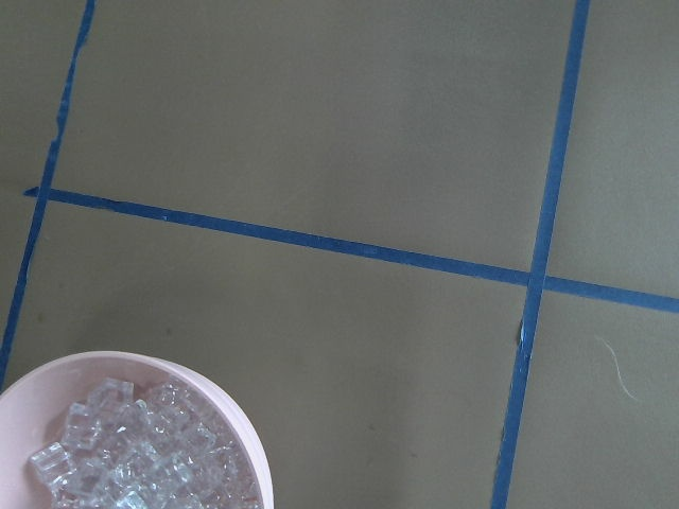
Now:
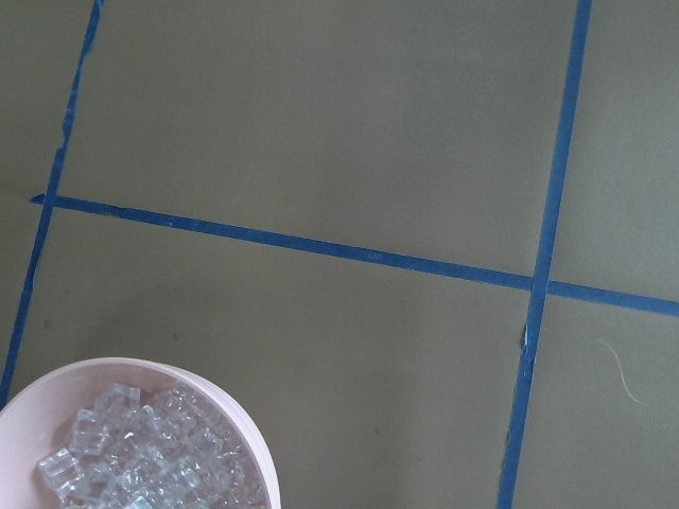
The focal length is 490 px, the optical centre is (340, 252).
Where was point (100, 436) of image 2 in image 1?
[92, 430]
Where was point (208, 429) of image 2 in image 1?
[201, 424]
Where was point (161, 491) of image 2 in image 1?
[154, 486]
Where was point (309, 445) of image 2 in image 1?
[303, 441]
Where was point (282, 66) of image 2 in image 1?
[278, 58]
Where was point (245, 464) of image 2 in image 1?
[238, 459]
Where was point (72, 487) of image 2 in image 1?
[64, 481]
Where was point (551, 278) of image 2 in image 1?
[548, 273]
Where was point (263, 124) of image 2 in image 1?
[259, 117]
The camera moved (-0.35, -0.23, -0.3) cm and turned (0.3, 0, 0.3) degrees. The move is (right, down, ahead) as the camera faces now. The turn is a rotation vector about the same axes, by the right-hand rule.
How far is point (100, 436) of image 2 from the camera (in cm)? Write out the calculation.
Match in image 1: (92, 430)
Lens distortion: small
Without the rotation = (92, 430) rotated by (-0.3, 0, -0.3) degrees = (92, 434)
Disparity in x = 92 − 100 = -8 px, too small to triangulate
Depth ≈ 34.8 cm
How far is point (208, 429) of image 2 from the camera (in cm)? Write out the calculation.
Match in image 1: (201, 424)
Lens distortion: small
Without the rotation = (201, 424) rotated by (-0.3, 0, -0.3) degrees = (202, 428)
Disparity in x = 202 − 208 = -6 px, too small to triangulate
Depth ≈ 33.7 cm
